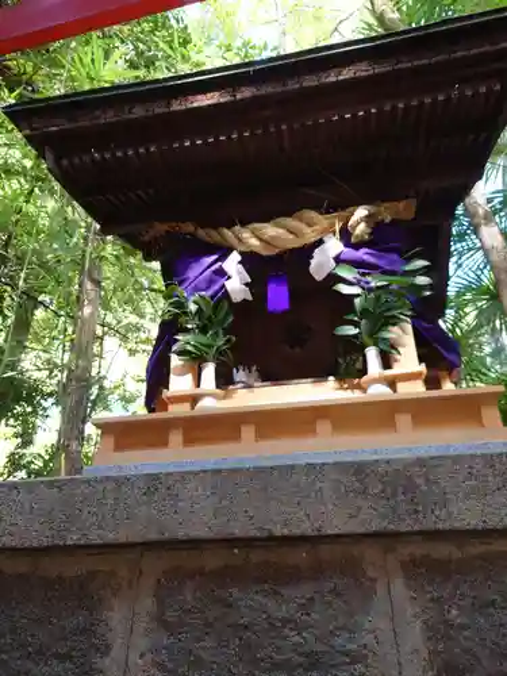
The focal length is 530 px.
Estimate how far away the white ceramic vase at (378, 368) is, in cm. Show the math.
Edge pixels: (375, 346), (377, 394)
Physical span ≈ 24.0 cm
Span in pixels = √((377 - 375)² + (394 - 346)²) = 48 px
Distance from the camera = focal length × physical span / span in pixels = 530 × 24.0 / 48 = 265.0 cm
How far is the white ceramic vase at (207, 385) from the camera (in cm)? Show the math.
Edge pixels: (206, 362), (206, 407)
Physical span ≈ 24.4 cm
Span in pixels = 407 - 362 = 45 px
Distance from the camera = focal length × physical span / span in pixels = 530 × 24.4 / 45 = 287.4 cm
